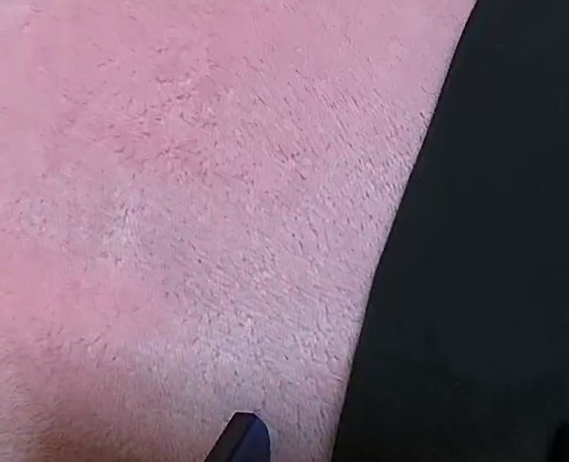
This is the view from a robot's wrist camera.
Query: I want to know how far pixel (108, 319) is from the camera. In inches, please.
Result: 5
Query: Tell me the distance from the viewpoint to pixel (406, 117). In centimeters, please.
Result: 14
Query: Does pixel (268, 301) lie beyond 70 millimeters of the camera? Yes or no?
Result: yes
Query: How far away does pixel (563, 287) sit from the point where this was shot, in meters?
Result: 0.12
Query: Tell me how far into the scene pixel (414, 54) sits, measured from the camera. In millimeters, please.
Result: 153
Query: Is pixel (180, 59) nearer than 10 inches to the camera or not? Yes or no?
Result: yes
